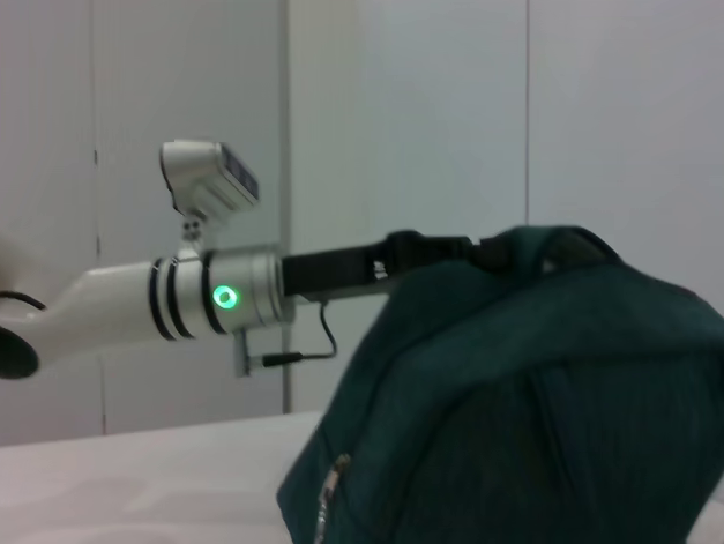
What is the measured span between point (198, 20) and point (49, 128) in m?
0.333

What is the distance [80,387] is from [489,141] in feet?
3.255

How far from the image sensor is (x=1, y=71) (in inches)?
48.17

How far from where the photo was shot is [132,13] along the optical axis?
1.272 meters

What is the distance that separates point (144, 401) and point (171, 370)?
0.265 feet

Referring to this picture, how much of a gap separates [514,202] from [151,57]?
839 millimetres

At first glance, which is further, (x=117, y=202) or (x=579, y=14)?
(x=117, y=202)

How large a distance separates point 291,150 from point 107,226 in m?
0.373

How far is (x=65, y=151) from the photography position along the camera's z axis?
1275mm

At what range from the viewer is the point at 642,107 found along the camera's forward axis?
0.581 meters

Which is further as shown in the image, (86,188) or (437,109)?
(86,188)

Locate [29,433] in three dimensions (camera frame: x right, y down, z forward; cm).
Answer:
(-64.2, 31.2, 136.5)

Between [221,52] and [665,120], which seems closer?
[665,120]

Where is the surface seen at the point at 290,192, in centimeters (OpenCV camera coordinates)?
(-14.3, -16.0, 139.9)

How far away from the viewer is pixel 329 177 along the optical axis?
3.912 feet

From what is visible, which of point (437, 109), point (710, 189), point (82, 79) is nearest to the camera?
point (710, 189)

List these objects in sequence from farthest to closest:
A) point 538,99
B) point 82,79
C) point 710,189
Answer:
1. point 82,79
2. point 538,99
3. point 710,189

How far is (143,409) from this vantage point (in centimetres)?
142.7

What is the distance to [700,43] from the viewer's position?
1.736ft

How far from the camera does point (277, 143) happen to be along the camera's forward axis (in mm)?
1387

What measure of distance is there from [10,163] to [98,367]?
417 millimetres

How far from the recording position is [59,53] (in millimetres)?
1246

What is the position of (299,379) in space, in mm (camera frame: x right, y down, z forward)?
(-132, 227, 1473)
